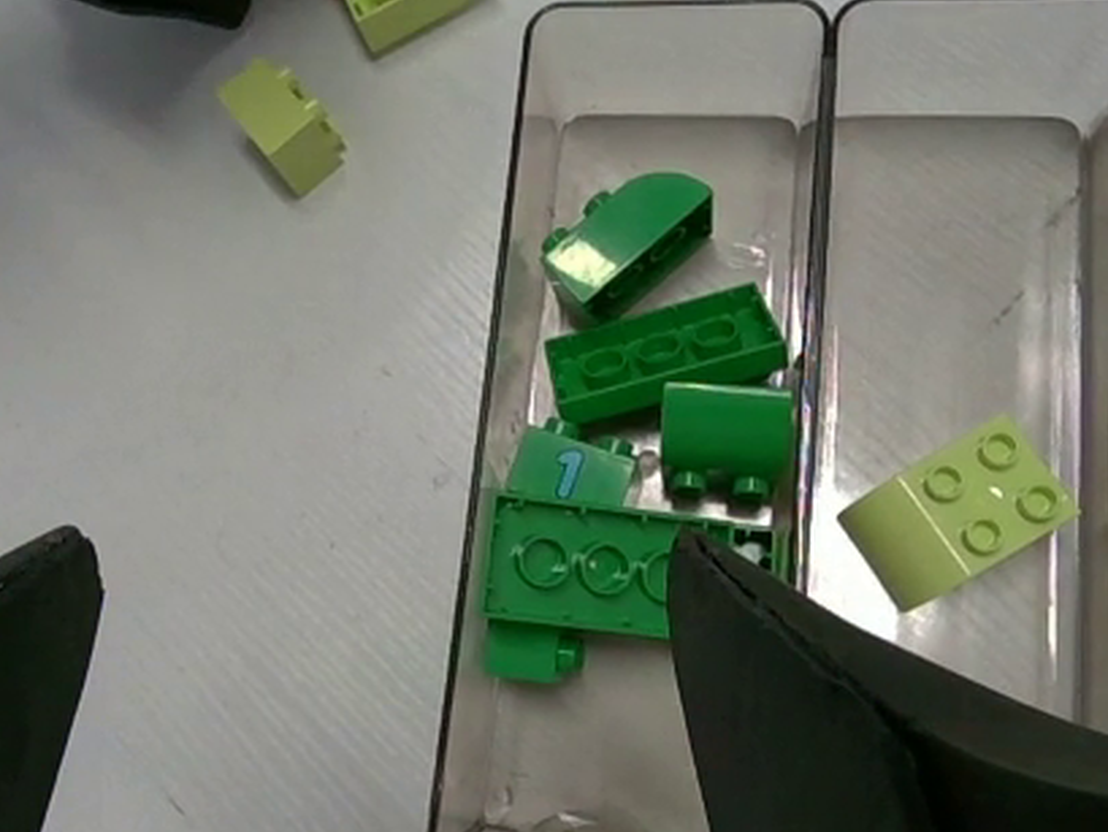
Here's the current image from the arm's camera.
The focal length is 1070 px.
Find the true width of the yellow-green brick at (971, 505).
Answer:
3.2 centimeters.
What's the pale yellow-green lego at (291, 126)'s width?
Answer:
2.3 centimeters.
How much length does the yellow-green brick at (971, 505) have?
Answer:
5.0 centimeters.
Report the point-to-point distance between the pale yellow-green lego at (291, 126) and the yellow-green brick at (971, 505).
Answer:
22.4 centimeters.
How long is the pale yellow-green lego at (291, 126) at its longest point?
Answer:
4.2 centimeters.
